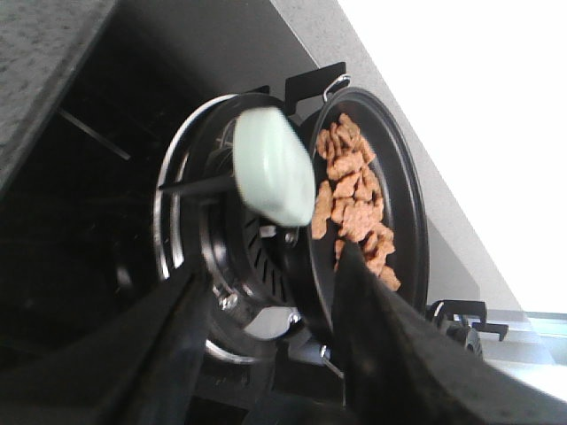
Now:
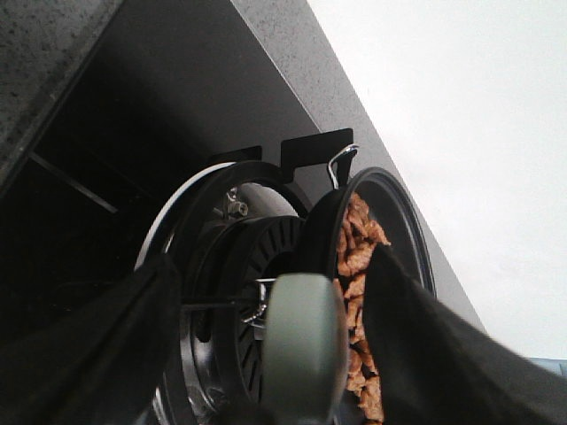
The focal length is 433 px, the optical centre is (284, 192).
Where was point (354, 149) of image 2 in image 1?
[347, 78]
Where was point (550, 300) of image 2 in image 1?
out of view
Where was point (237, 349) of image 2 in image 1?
[244, 233]
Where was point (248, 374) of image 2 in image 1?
[254, 254]
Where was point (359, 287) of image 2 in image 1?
[346, 189]
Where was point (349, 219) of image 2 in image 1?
[337, 132]
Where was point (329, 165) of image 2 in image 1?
[324, 94]
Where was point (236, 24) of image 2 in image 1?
out of view
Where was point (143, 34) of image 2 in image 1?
out of view
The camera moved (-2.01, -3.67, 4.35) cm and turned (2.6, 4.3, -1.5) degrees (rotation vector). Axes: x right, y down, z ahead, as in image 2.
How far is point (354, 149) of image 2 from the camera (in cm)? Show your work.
In image 1: (347, 78)
Lens distortion: small
With the camera's turn undone = (347, 78) rotated by (-2.6, -4.3, 1.5) degrees = (316, 101)
Shift in y = 101 - 149 = -48 px
Pixels from centre = 101 - 192 = -91 px
Depth = (focal length * move down - pixels from centre * move ahead) / shift = (433 * (-3.67) - (-91) * 4.35) / (-48) = (-1589.11 - (-395.85)) / (-48) = -1193.26 / (-48) = 24.9 cm
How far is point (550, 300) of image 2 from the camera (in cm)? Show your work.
In image 1: out of view, so can't triangulate
Depth by eye: about 78.4 cm
